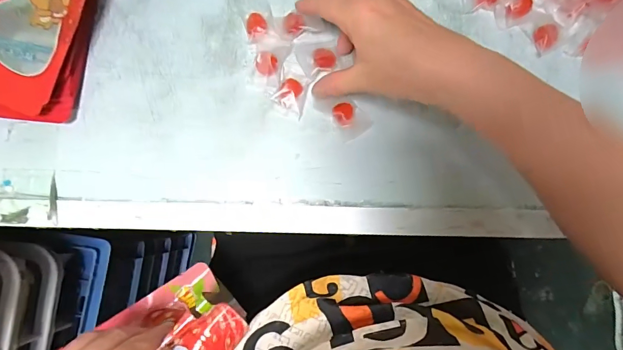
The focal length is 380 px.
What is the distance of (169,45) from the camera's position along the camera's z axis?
36.2cm

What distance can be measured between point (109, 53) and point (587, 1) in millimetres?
452

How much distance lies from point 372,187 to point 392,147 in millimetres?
41

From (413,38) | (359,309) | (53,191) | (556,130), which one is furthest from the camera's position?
(53,191)

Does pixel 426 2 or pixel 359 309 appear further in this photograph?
pixel 426 2

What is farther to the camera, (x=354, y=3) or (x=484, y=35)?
(x=484, y=35)

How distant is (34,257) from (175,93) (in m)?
0.331

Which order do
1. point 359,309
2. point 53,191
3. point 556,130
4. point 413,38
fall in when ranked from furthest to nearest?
1. point 53,191
2. point 359,309
3. point 413,38
4. point 556,130

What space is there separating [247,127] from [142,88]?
10.8 cm

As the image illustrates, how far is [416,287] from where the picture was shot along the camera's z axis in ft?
1.003

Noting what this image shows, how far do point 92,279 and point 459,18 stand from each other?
23.76 inches

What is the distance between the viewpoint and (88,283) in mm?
569

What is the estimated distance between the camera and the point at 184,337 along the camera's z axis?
31.2 centimetres

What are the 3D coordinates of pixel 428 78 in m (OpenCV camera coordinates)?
(0.080, -0.066, 0.259)

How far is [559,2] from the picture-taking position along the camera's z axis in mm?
356

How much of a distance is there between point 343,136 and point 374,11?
0.114 meters

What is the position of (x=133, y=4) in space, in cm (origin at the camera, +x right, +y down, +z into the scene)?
(-17.3, -16.6, 36.6)

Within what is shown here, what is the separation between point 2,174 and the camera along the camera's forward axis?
0.349 meters

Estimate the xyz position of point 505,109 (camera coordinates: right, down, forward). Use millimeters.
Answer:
(125, -42, 241)

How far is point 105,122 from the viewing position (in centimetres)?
35.3

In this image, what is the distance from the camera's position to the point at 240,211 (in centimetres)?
34.0

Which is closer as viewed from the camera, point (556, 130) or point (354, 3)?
point (556, 130)

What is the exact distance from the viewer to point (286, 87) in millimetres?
344
